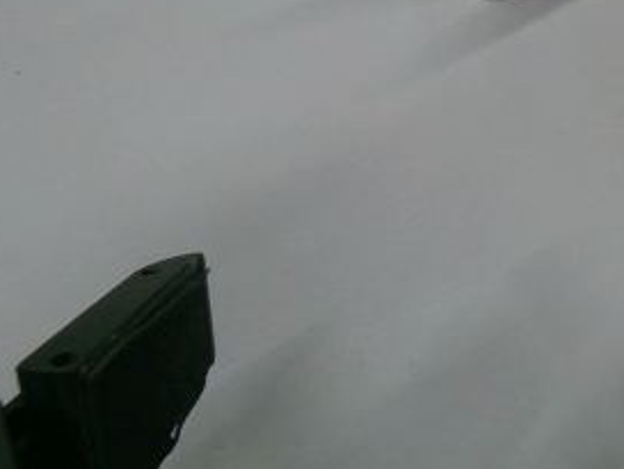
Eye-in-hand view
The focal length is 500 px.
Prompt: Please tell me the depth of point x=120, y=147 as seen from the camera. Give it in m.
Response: 0.171 metres

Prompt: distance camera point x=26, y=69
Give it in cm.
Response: 19.9 centimetres

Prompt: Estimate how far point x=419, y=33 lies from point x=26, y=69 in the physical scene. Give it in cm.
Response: 14.8 centimetres

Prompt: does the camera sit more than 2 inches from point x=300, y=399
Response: yes

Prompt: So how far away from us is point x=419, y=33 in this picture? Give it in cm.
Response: 19.2 centimetres

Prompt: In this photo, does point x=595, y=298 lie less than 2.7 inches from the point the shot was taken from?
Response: no

